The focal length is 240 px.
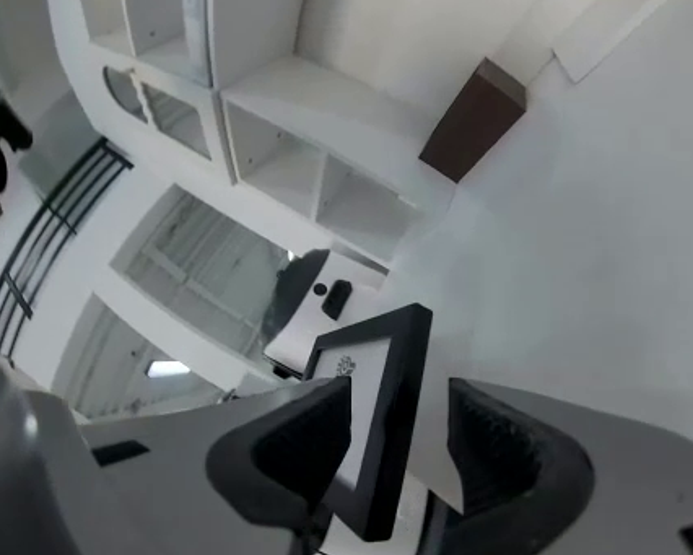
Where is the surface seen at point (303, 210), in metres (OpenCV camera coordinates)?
(-0.120, -0.179, 0.661)

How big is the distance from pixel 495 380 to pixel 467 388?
79mm

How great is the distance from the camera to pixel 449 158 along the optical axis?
1.324 ft

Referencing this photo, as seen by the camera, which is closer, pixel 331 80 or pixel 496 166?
pixel 496 166

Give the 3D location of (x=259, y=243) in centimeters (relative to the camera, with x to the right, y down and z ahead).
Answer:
(-149.0, -56.3, 417.9)

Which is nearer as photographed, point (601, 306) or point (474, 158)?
point (601, 306)

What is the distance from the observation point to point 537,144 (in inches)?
7.79

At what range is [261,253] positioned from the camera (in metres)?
4.485

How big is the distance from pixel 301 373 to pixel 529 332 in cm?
103.3

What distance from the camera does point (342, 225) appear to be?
26.46 inches

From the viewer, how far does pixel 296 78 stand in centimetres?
44.4

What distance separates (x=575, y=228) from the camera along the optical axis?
4.53 inches

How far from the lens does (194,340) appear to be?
1.480 metres

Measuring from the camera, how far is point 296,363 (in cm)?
98.9

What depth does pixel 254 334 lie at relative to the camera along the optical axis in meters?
5.080

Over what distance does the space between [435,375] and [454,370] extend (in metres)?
0.029

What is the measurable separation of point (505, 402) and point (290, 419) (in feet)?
0.218

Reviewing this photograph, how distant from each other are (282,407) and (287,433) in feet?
0.034

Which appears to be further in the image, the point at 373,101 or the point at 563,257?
the point at 373,101

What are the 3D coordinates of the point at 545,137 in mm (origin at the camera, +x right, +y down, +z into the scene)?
(211, -153, 186)

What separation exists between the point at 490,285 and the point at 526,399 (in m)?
0.146

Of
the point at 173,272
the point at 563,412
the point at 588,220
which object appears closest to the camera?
the point at 563,412

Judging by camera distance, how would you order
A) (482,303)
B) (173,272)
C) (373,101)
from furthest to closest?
1. (173,272)
2. (373,101)
3. (482,303)
